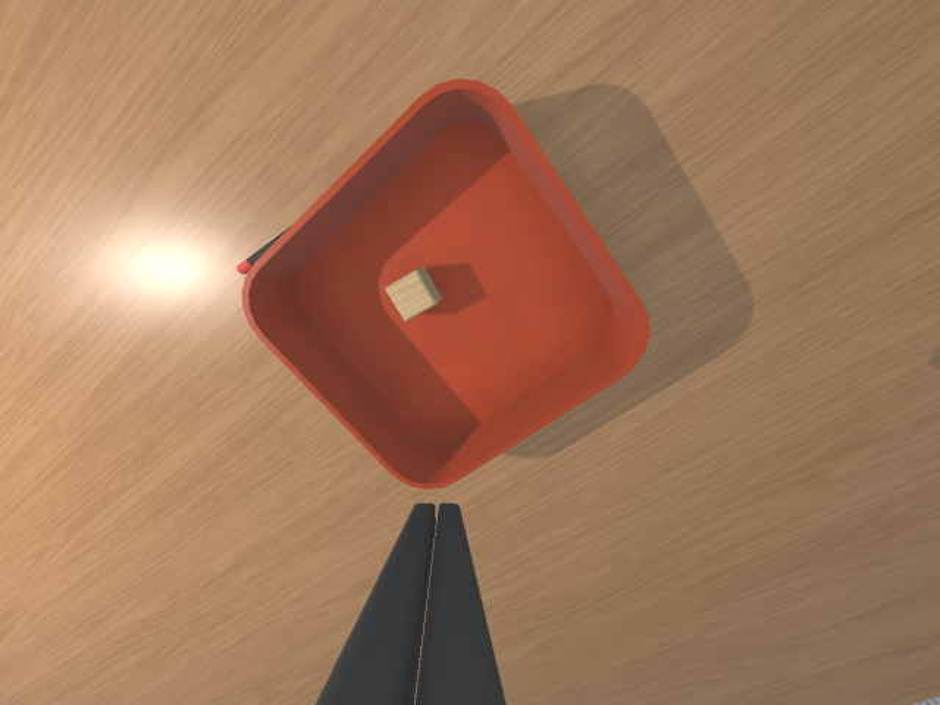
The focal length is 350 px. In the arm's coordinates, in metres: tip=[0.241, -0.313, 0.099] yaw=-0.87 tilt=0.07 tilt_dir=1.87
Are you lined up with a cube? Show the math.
Cube: pixel (413, 294)
Spot straight below the gripper: (472, 345)
Gap right in the image ~ -0.037 m
Gap up in the image ~ 0.042 m
Image right, in the arm's axes = (cos(yaw), sin(yaw)) = (cos(-0.87), sin(-0.87)) = (0.645, -0.764)
Image up, in the arm's axes = (-sin(yaw), cos(yaw)) = (0.764, 0.645)
Move = gap right * image right + gap up * image up = -0.037 * (0.645, -0.764) + 0.042 * (0.764, 0.645) = (0.008, 0.055) m
New position = tip + move = (0.241, -0.313) + (0.008, 0.055) = (0.249, -0.258) m
Distance to move = sqrt(0.008**2 + 0.055**2) = 0.056 m
Lined up (within 0.02 m)? 0.056 >= 0.02, so no
